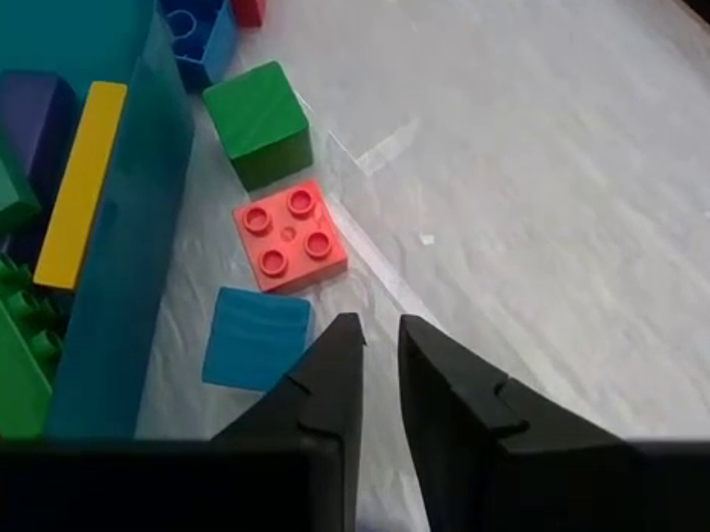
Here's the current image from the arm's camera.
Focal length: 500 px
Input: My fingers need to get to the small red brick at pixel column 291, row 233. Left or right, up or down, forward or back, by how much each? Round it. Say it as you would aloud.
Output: Left: two centimetres, up: zero centimetres and forward: seven centimetres.
